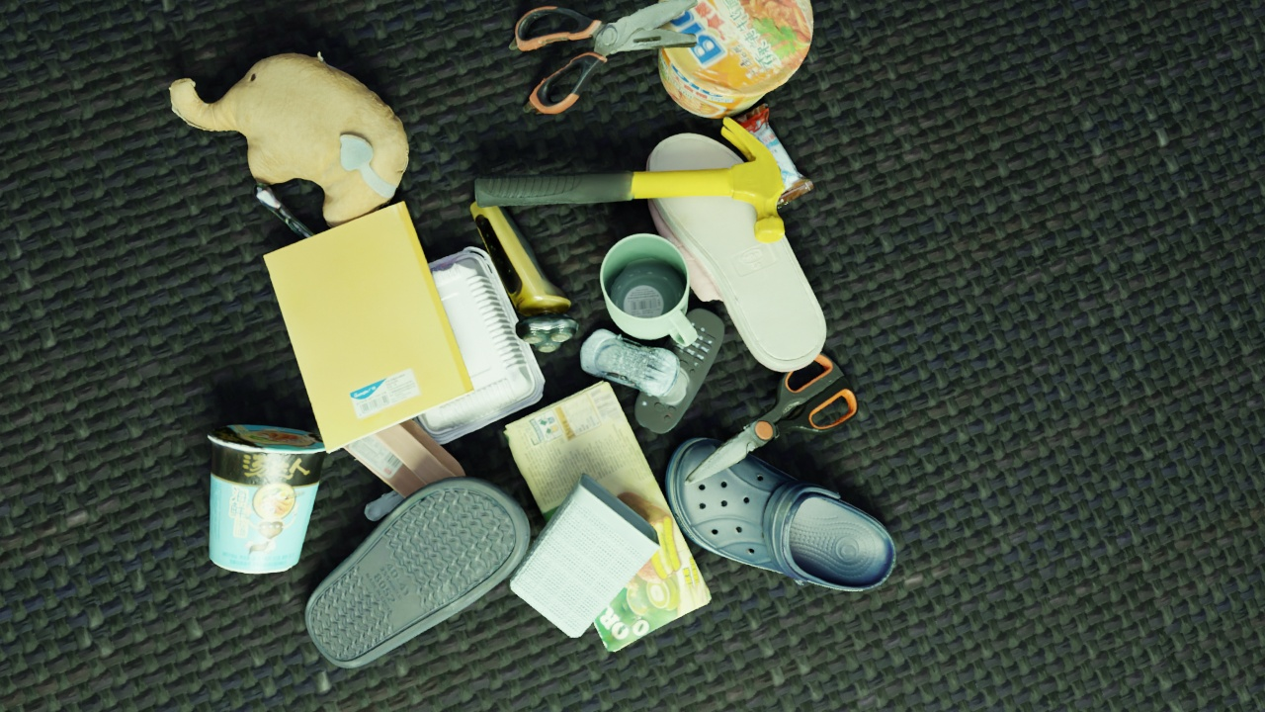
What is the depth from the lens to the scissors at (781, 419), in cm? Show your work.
Edges: (684, 480), (851, 388)
Actual span across the view ≈ 18.9 cm
Apparent span = √((851 - 684)² + (480 - 388)²) = 191 px
Focal length ≈ 910 px
Depth = focal length · actual span / apparent span = 910 · 18.9 / 191 = 90.0 cm
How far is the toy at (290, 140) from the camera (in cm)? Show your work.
Edges: (181, 78), (386, 203)
Actual span across the view ≈ 23.2 cm
Apparent span = √((386 - 181)² + (203 - 78)²) = 240 px
Depth = focal length · actual span / apparent span = 910 · 23.2 / 240 = 88.0 cm
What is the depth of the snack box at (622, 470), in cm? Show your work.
Edges: (553, 403), (661, 628)
Actual span across the view ≈ 24.5 cm
Apparent span = √((661 - 553)² + (628 - 403)²) = 250 px
Depth = focal length · actual span / apparent span = 910 · 24.5 / 250 = 89.2 cm
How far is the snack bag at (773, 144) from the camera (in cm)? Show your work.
Edges: (752, 109), (798, 198)
Actual span across the view ≈ 10.5 cm
Apparent span = √((798 - 752)² + (198 - 109)²) = 100 px
Depth = focal length · actual span / apparent span = 910 · 10.5 / 100 = 95.5 cm
